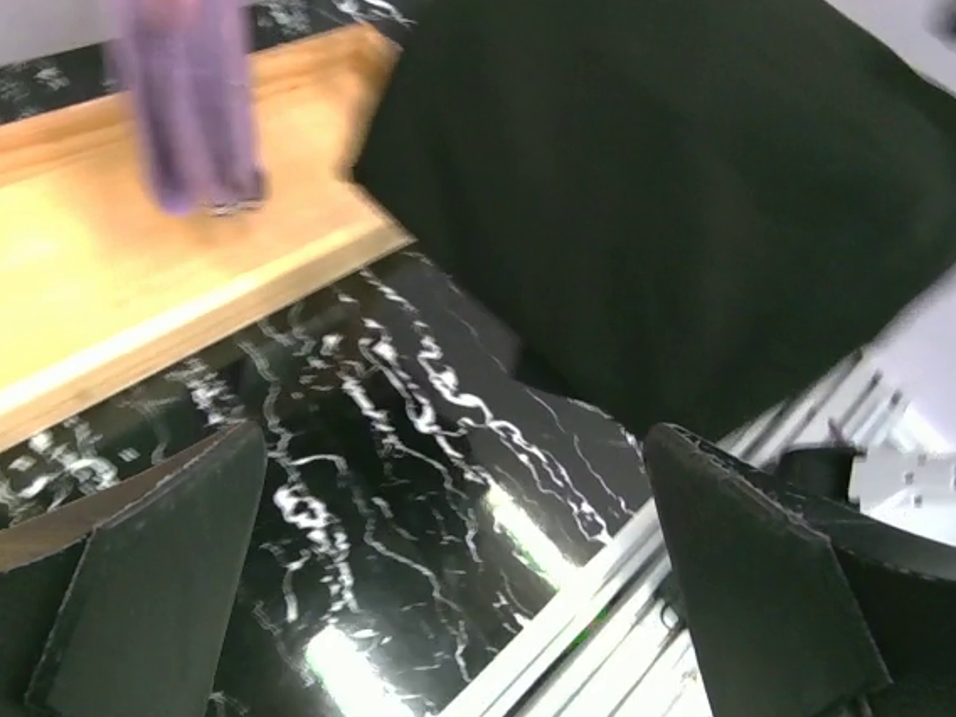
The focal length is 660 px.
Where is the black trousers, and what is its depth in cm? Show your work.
Pixel: (685, 169)
Edge pixels: (431, 3), (877, 334)
Size in the image = sqrt((877 - 431)^2 + (334 - 3)^2) = 555 px
Actual size: about 24.2 cm
Distance = focal length * actual size / size in the image = 660 * 24.2 / 555 = 28.8 cm
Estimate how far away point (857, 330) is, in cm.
27.1
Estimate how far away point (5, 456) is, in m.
0.47
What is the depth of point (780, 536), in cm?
8.9
